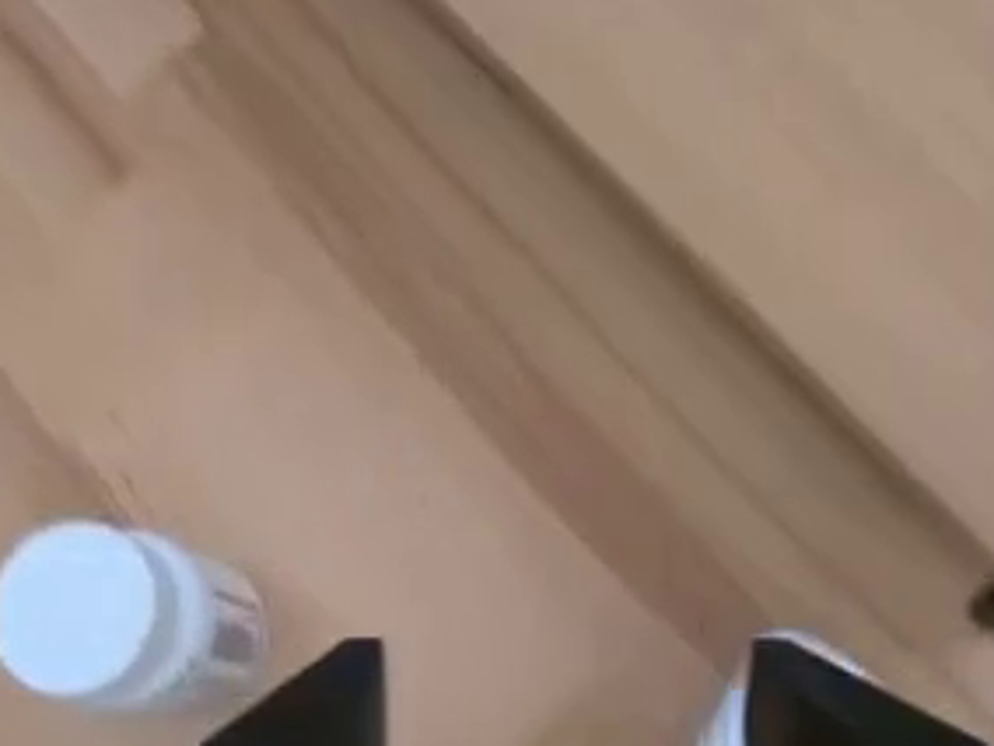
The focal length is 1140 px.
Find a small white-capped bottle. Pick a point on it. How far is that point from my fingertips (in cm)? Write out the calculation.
Where the fingertips would meet: pixel (579, 681), depth: about 10.9 cm
Small white-capped bottle: pixel (124, 618), depth: about 27.7 cm
Forward = object depth - fingertip depth = 27.7 - 10.9 = 16.8 cm
Right of the fingertips: about -9.5 cm
Down from the fingertips: about 1.3 cm
Total distance = sqrt(forward^2 + right^2 + down^2) = sqrt(16.8^2 + (-9.5)^2 + 1.3^2) = 19.3 cm
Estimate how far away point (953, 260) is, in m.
0.324
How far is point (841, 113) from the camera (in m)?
0.336
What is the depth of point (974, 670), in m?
0.344
